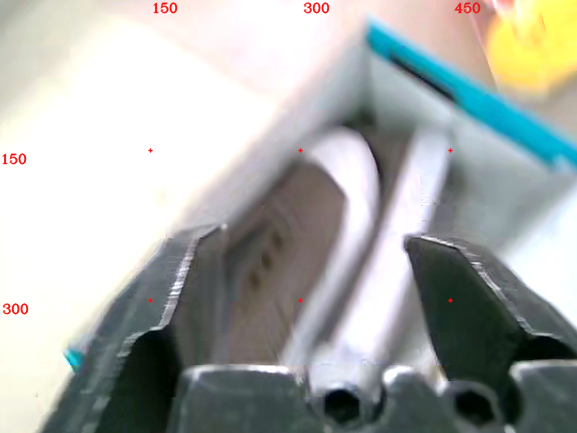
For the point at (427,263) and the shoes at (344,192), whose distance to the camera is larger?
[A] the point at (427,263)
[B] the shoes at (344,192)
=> [B]
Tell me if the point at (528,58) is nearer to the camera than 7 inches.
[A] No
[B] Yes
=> [A]
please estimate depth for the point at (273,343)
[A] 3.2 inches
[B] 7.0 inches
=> [B]
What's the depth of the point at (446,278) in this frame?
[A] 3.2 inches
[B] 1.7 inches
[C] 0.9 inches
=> [A]
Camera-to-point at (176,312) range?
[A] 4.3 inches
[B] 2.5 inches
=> [B]
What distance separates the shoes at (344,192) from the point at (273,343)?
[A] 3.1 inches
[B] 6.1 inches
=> [A]
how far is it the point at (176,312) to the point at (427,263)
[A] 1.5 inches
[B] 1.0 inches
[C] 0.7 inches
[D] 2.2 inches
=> [D]
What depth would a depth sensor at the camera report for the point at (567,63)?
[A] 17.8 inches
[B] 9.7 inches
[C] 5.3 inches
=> [B]
